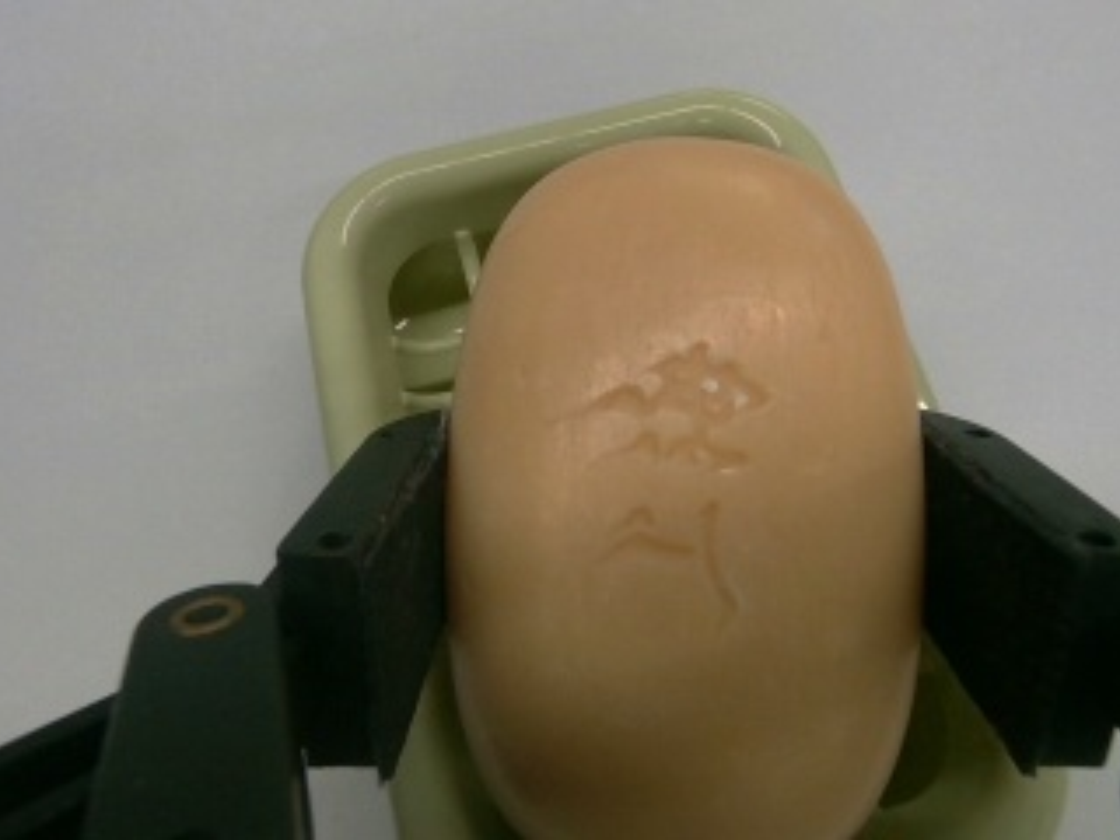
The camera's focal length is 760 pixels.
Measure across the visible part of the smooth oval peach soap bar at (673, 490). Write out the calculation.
Actual span ≈ 5.2 cm
Opposite edges: (449, 490), (922, 490)
Span in the image = 922 - 449 = 473 px
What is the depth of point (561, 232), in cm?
8.4
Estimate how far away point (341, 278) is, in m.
0.114
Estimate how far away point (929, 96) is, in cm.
16.0
